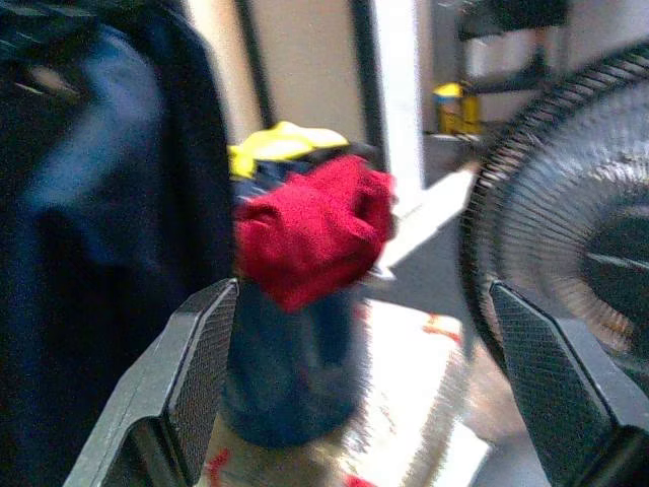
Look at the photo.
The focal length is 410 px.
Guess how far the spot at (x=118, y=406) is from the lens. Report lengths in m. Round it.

About 0.07 m

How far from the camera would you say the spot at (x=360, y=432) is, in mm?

About 538 mm

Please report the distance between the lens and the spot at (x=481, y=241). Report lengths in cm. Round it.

About 41 cm

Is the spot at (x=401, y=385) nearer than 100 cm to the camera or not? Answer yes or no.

Yes

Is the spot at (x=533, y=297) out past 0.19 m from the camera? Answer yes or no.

No

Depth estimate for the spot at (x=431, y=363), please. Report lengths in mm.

About 618 mm

